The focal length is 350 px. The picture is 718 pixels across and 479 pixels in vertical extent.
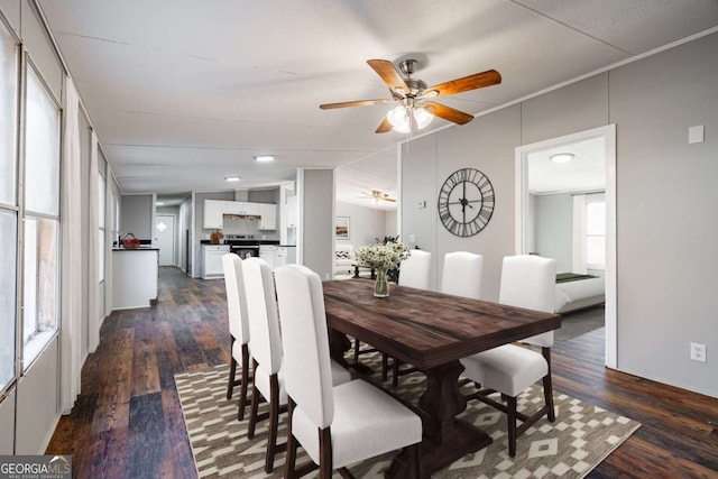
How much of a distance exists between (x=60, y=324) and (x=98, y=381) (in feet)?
2.65

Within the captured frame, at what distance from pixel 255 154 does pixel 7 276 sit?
163 inches

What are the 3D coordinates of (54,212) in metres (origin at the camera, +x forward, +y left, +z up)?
(2.16, 1.87, 0.17)

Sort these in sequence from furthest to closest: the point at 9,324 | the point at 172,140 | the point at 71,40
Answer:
the point at 172,140 > the point at 71,40 > the point at 9,324

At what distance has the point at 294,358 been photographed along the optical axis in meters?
1.38

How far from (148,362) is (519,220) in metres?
3.77

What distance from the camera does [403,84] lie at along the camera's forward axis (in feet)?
7.57

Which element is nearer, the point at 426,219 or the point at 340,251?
the point at 426,219

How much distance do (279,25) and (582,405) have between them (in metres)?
3.07

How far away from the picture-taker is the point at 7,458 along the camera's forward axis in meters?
1.35

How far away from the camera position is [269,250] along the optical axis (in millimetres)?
9312

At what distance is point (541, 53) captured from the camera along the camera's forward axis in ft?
8.48

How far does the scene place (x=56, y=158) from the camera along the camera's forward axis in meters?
2.21

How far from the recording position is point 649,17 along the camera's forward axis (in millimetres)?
2188

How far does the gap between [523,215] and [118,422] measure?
3679 mm

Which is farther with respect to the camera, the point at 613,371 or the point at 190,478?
the point at 613,371

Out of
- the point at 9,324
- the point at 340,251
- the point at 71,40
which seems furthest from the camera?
the point at 340,251

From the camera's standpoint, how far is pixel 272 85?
2965mm

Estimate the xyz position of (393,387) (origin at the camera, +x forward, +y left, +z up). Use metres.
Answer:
(2.61, -0.25, -1.10)

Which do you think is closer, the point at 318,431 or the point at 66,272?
the point at 318,431

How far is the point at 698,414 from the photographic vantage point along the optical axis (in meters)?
2.16

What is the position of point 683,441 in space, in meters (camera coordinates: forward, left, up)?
(1.89, -1.75, -1.09)

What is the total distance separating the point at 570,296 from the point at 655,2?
3615mm
